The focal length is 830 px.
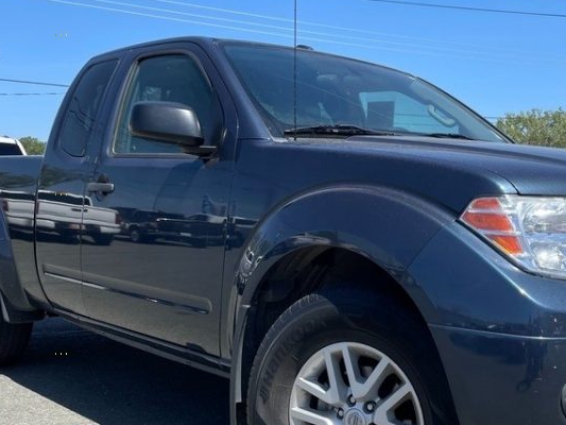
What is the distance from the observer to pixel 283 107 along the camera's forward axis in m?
3.62

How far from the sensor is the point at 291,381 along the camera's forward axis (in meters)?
2.94

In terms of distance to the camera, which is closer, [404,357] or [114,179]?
[404,357]

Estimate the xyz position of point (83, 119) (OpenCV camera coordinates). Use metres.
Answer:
(-1.07, -0.50, 4.58)

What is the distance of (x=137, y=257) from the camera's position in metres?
3.83

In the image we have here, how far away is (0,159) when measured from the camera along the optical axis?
5310 mm

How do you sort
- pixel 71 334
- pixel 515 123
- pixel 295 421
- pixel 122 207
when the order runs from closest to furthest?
pixel 295 421, pixel 122 207, pixel 71 334, pixel 515 123

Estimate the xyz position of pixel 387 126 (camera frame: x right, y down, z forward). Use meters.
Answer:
(0.48, -0.40, 3.81)

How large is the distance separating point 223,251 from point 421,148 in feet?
2.91

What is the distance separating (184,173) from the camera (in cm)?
359

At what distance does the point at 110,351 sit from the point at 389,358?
3933mm

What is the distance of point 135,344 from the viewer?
13.2 feet

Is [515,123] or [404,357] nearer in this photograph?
[404,357]

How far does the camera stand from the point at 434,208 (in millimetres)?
2569

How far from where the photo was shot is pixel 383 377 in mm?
2689

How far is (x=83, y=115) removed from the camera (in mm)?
4605

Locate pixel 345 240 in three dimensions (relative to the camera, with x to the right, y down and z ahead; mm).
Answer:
(209, 93, 2755)

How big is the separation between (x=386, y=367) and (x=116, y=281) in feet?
5.73

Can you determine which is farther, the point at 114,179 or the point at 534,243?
the point at 114,179

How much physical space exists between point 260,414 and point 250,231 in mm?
689

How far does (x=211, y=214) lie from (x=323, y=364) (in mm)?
849

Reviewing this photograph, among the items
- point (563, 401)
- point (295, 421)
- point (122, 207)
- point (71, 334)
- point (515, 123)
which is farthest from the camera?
point (515, 123)

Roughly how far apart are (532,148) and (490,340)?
3.95 ft
